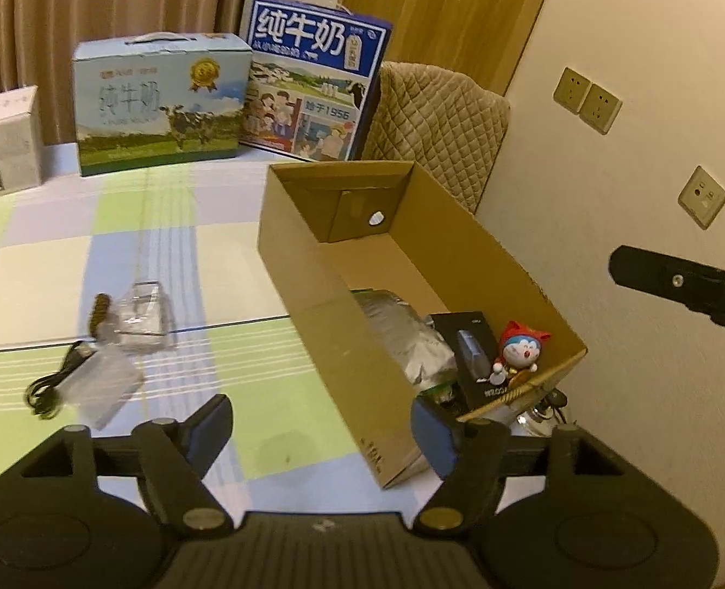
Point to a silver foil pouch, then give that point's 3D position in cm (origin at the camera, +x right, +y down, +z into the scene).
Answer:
(405, 334), at (4.2, 3.9, 39.5)

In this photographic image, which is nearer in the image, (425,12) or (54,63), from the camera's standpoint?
(425,12)

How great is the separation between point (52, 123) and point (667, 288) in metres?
1.716

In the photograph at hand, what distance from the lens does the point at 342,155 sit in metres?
0.684

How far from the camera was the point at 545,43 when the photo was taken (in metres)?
0.767

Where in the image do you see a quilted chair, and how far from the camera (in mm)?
[443,128], 845 mm

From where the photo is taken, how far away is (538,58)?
797mm

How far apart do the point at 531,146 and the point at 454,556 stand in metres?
1.008

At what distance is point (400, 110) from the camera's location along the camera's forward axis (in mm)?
771

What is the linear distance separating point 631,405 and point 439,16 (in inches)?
35.74

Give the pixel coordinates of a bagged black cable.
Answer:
(84, 381)

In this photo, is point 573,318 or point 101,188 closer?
point 101,188

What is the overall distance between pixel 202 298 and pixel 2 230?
0.333 meters

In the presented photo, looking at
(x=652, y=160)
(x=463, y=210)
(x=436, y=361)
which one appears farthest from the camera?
(x=652, y=160)

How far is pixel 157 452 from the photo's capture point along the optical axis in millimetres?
77

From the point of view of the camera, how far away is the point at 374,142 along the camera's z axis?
79.2 centimetres

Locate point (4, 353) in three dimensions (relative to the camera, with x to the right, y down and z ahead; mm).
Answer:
(-372, 60, 299)

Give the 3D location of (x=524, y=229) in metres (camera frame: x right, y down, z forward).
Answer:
(0.404, -0.163, 0.950)

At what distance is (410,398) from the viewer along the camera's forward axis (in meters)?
0.274

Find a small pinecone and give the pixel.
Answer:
[99,307]

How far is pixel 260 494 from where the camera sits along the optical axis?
30.8 centimetres

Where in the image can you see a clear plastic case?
(141, 318)

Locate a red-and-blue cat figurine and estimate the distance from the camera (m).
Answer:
(522, 345), 0.373 m
